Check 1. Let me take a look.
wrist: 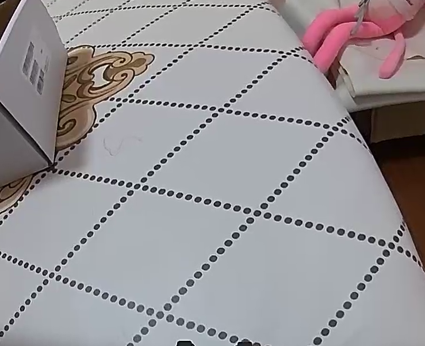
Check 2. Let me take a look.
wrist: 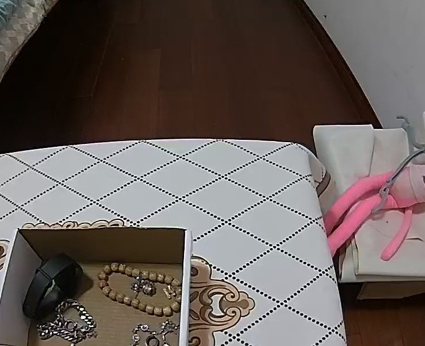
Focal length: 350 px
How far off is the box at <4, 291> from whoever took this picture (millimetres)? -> Around 277 mm.
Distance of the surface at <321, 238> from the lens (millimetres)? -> Its depth is about 403 mm.
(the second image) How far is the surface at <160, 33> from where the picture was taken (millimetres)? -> Maybe 1582 mm.
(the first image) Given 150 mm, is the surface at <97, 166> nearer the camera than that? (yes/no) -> No.
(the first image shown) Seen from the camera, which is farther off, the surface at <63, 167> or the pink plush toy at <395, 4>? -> It would be the pink plush toy at <395, 4>.
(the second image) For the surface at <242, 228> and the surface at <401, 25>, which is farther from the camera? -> It's the surface at <401, 25>.
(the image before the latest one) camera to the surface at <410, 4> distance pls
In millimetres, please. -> It's about 551 mm away.
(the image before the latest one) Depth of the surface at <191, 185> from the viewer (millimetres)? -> The surface at <191, 185> sits about 175 mm away.
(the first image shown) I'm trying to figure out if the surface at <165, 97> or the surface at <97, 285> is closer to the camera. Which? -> Should be the surface at <97, 285>.
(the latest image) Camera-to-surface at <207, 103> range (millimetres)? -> It's roughly 1252 mm from the lens.
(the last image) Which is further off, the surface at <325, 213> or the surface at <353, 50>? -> It's the surface at <353, 50>.
